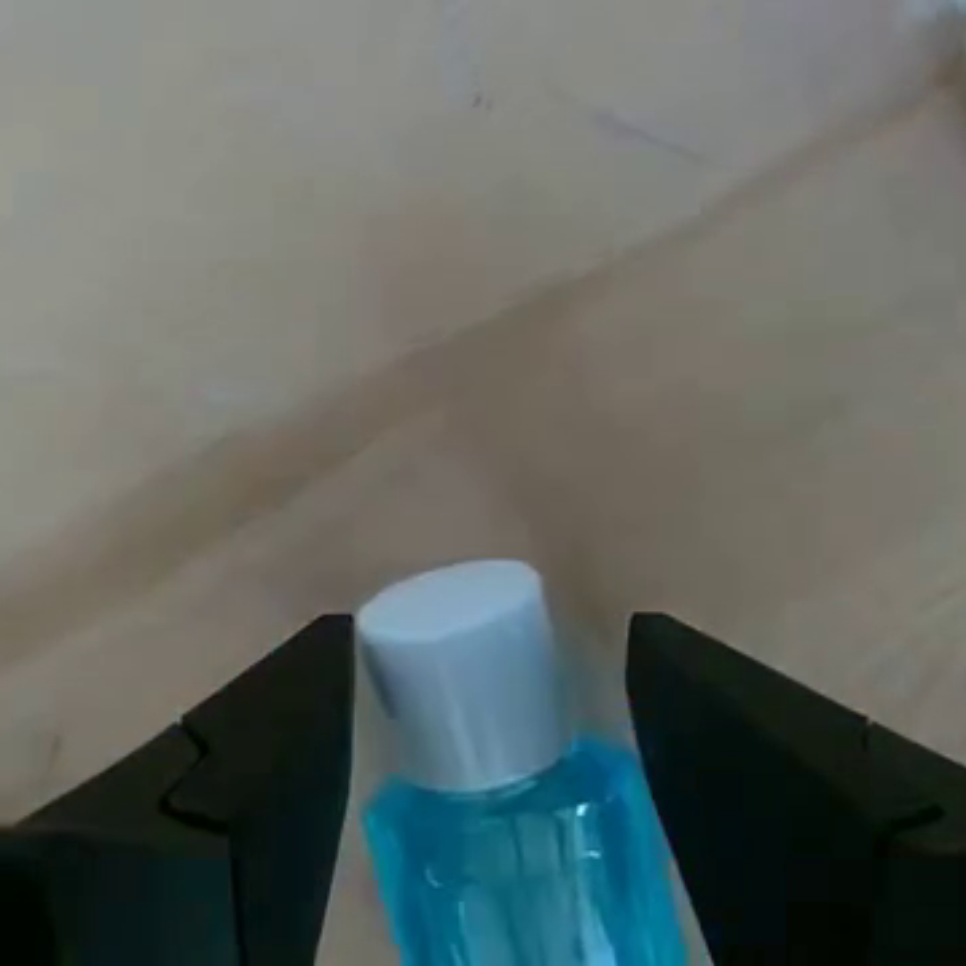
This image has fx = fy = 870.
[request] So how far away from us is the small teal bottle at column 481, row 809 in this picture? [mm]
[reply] 108 mm
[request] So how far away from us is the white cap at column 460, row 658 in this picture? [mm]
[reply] 102 mm
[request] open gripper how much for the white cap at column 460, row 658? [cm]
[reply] 2 cm
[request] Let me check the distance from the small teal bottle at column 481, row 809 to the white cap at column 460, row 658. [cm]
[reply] 2 cm
